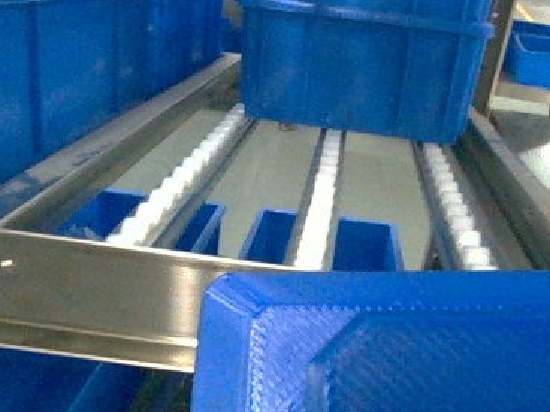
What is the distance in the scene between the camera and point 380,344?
6.4 cm

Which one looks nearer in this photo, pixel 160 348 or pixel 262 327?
pixel 262 327

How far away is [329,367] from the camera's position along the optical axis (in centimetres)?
6.3

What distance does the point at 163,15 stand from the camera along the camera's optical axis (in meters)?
0.902

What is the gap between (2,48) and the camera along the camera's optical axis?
0.523 meters

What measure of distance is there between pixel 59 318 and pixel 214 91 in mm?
662

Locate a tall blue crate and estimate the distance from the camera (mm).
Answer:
[369, 0], 798 mm

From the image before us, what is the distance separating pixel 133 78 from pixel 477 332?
31.90 inches

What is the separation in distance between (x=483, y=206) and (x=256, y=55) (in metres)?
0.378

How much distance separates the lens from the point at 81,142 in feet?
2.056

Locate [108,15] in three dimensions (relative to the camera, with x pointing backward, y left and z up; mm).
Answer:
(-723, 189, 218)

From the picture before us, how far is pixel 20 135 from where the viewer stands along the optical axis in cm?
57.3

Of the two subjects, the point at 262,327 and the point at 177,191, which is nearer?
the point at 262,327

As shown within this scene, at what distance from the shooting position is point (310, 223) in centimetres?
56.1

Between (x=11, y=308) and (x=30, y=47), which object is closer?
(x=11, y=308)

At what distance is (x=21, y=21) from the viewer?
54.4 centimetres

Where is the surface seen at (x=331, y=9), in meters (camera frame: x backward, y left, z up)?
(-0.805, -0.075, 0.259)
